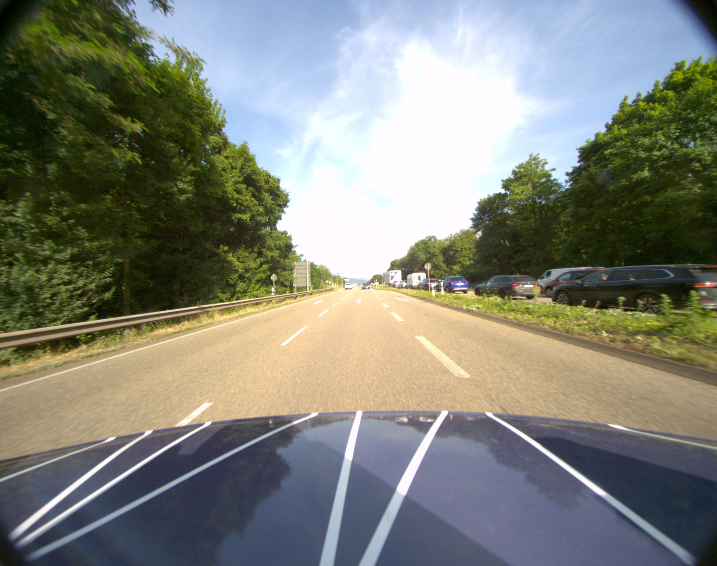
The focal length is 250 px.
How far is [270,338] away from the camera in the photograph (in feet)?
26.2

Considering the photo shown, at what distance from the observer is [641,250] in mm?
22728

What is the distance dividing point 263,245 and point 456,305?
17.5 metres

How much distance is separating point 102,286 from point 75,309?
1.49m

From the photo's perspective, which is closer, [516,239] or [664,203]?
[664,203]

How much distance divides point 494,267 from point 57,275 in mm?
49083

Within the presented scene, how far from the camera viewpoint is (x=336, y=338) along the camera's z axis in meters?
7.79

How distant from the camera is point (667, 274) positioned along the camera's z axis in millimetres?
6771

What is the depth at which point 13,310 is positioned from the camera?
20.9 ft

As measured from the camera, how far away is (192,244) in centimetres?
1500

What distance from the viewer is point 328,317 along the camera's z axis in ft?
41.1

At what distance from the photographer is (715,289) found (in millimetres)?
6033

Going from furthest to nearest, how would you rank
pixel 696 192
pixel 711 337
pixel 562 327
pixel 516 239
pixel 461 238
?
pixel 461 238 > pixel 516 239 > pixel 696 192 > pixel 562 327 > pixel 711 337

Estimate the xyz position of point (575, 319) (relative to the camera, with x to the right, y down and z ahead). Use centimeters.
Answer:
(626, 96, 730)

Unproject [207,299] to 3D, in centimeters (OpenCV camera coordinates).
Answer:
(-948, 82, 1570)

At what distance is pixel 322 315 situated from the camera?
13.4 m

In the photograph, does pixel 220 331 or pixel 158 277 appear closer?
pixel 220 331

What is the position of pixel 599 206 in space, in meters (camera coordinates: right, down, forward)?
(18.33, -6.06, 19.27)

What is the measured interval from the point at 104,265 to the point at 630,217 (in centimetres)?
3036

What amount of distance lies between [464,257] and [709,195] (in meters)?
50.4

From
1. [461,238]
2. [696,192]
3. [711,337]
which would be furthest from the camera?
[461,238]

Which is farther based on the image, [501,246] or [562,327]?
[501,246]

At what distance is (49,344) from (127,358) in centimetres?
142
